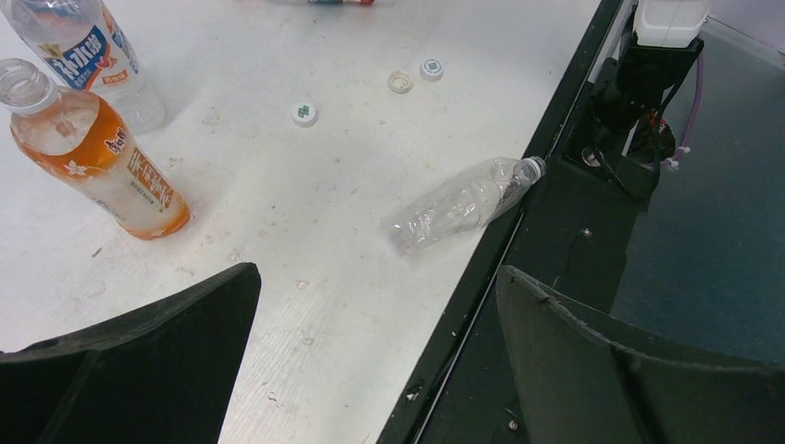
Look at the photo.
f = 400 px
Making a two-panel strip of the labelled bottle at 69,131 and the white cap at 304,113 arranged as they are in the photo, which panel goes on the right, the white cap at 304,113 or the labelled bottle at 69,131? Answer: The white cap
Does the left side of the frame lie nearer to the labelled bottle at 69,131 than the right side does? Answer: Yes
